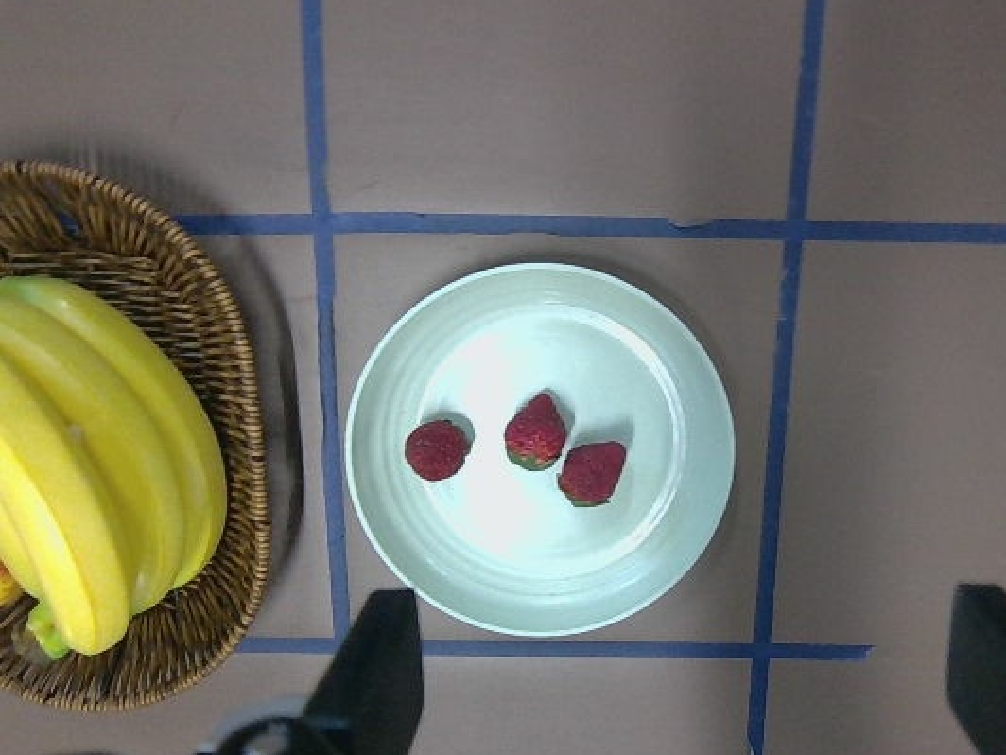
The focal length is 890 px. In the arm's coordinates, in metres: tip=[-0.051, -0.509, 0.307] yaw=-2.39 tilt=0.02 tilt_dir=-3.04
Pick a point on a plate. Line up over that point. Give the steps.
Plate: at (643, 345)
Going straight down, the gripper lands at: (646, 347)
Error right in the image ~ -0.001 m
Error up in the image ~ 0.001 m
Image right, in the arm's axes = (cos(yaw), sin(yaw)) = (cos(-2.39), sin(-2.39)) = (-0.731, -0.683)
Image up, in the arm's axes = (-sin(yaw), cos(yaw)) = (0.683, -0.731)
Move = error right * image right + error up * image up = -0.001 * (-0.731, -0.683) + 0.001 * (0.683, -0.731) = (0.001, 0.000) m
Goal = tip + move = (-0.051, -0.509) + (0.001, 0.000) = (-0.050, -0.509) m
Length of the move = sqrt(0.001**2 + 0.000**2) = 0.001 m
Lined up already (within 0.02 m)? 0.001 < 0.02, so yes
